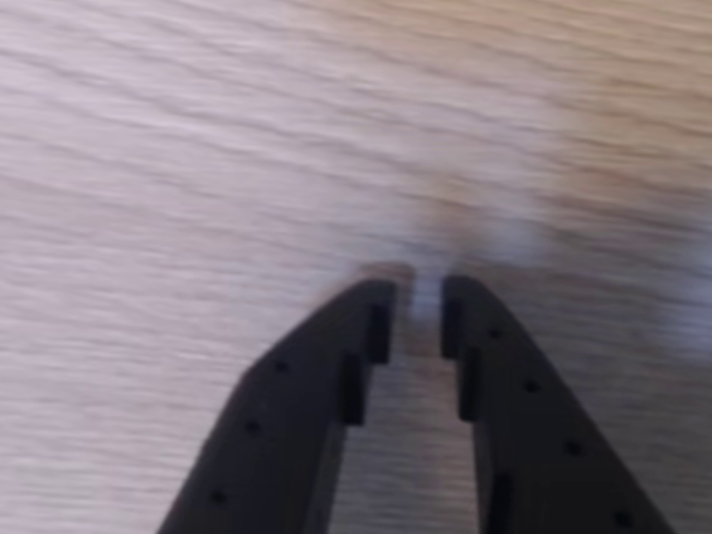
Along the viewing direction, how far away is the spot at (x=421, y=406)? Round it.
14 cm.
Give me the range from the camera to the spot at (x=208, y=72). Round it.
12 cm.
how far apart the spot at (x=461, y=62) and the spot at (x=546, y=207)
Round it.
3 cm.
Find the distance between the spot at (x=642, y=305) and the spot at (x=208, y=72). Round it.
10 cm.
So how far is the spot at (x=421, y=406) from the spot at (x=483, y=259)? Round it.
3 cm.
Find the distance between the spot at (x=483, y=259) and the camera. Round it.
13 cm.
